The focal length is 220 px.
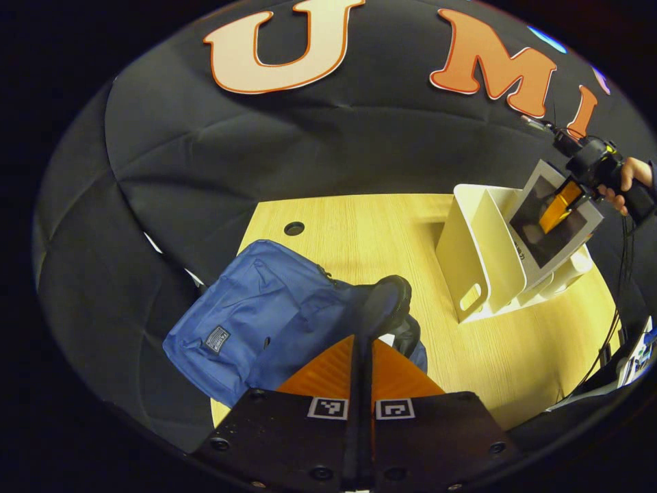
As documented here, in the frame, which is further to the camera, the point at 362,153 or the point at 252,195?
the point at 252,195

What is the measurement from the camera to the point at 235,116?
1.301 feet

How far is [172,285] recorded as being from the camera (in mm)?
617

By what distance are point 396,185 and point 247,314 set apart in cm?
54.9

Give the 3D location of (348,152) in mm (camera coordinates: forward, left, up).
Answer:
(508, -44, 271)

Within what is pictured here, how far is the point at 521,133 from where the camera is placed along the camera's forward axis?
34.8 cm

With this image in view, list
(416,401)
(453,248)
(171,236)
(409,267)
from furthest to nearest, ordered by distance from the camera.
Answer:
(171,236)
(409,267)
(453,248)
(416,401)

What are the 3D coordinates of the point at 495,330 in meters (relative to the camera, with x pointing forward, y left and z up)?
(0.327, -0.344, -0.202)

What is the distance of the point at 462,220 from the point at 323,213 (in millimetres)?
399

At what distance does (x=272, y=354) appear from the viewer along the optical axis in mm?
290

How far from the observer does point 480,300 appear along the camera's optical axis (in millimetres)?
290

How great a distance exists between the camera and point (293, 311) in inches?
13.41

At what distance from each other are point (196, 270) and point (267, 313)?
635 mm

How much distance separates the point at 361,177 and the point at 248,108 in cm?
37.4

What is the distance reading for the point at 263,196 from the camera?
664 millimetres

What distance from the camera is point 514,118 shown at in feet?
1.020

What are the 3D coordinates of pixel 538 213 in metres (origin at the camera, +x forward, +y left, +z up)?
(0.264, -0.388, 0.077)

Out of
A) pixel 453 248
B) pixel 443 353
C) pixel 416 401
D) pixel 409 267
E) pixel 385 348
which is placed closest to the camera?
pixel 416 401

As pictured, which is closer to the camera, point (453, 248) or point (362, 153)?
point (453, 248)

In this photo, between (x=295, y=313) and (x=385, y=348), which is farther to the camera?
(x=295, y=313)

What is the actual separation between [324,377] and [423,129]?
0.559 meters

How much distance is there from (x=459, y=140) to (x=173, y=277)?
1015 millimetres

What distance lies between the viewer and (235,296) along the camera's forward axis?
334 millimetres
